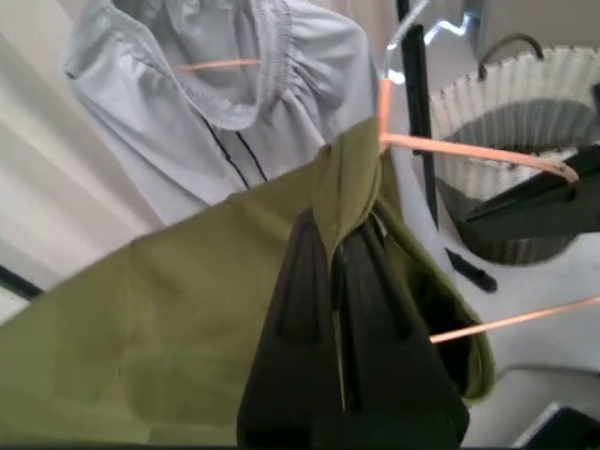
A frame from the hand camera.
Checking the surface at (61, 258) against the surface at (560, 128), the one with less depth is the surface at (560, 128).
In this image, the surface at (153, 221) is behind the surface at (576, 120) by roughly 36.5 centimetres.
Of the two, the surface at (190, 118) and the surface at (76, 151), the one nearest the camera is the surface at (190, 118).
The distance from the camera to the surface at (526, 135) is 115.6 centimetres.
